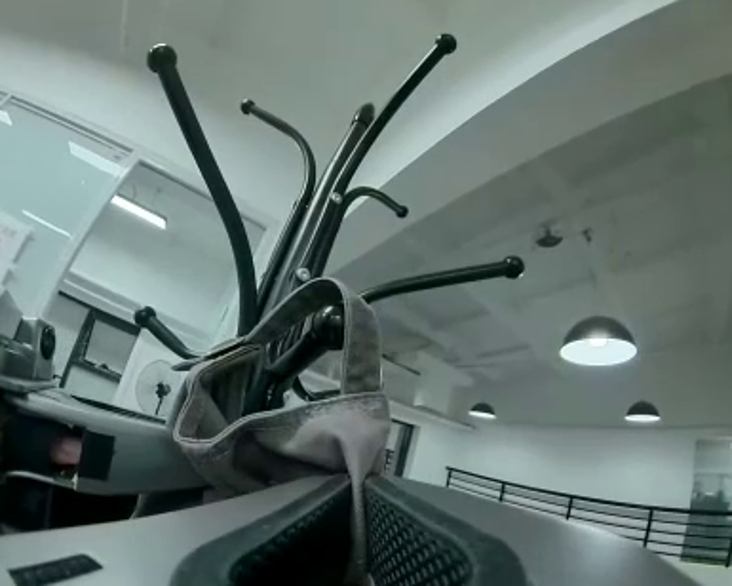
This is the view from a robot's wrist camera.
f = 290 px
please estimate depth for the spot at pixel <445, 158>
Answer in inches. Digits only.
33.8
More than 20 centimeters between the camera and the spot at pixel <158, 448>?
nope
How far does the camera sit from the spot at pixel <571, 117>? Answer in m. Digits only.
0.614
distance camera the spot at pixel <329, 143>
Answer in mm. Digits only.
2037
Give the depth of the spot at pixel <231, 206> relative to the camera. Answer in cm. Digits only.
20.2
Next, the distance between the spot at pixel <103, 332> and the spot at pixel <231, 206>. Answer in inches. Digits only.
201.2
